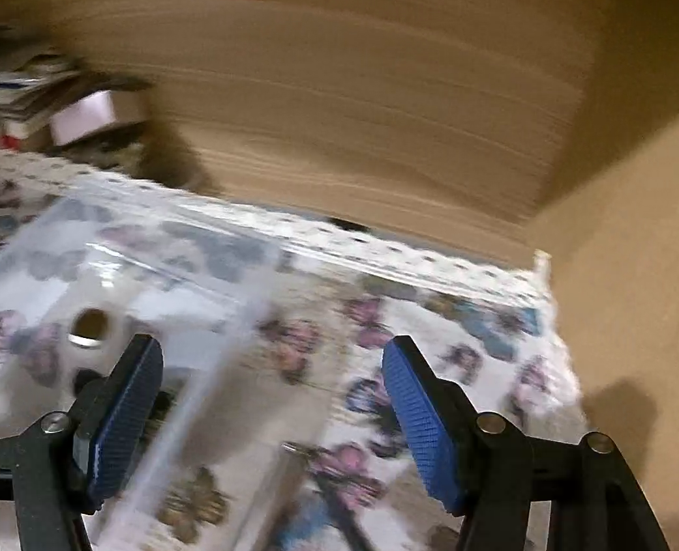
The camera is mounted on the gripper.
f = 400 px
How far apart, point to point, are the surface at <434, 66> and the cloth at <445, 334>? In cm, please. No need to be exact. Say it as you would aloud.
Answer: twenty-three centimetres
i need the depth for the surface at <456, 336>
In cm, please. No need to be exact. Say it as you would aloud.
Answer: thirty-three centimetres
what is distance of the surface at <385, 284> to the camera
In cm, please. No need to be exact. Say it as you would aloud.
Answer: thirty-five centimetres
Need depth of the box at <125, 256> from the camera. In cm, please. No need to be exact. Say it as you would aloud.
Answer: thirty centimetres
